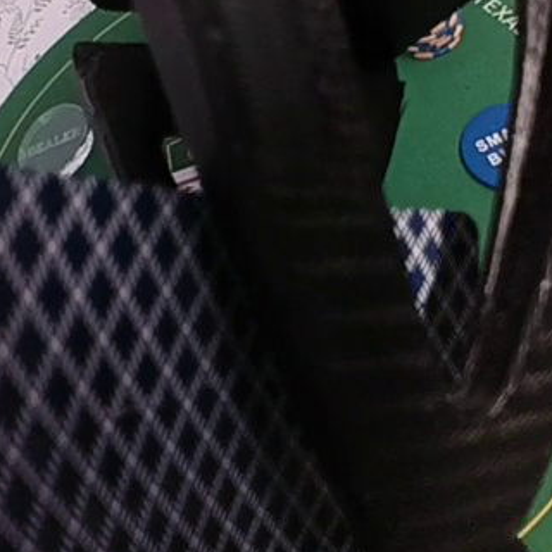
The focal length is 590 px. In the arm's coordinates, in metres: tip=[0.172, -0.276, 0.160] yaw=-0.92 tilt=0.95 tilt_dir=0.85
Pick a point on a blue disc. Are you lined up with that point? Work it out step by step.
Blue disc: at (483, 144)
Going straight down, the gripper lands at: (311, 502)
Gap right in the image ≈ 0.047 m
Gap up in the image ≈ 0.158 m
Image right, in the arm's axes = (cos(yaw), sin(yaw)) = (cos(-0.92), sin(-0.92)) = (0.606, -0.796)
Image up, in the arm's axes = (-sin(yaw), cos(yaw)) = (0.796, 0.606)
Move = gap right · image right + gap up · image up = 0.047 · (0.606, -0.796) + 0.158 · (0.796, 0.606) = (0.154, 0.058) m
New position = tip + move = (0.172, -0.276) + (0.154, 0.058) = (0.326, -0.218) m
Length of the move = √(0.154² + 0.058²) = 0.165 m
Lined up (within 0.02 m)? 0.165 ≥ 0.02, so no
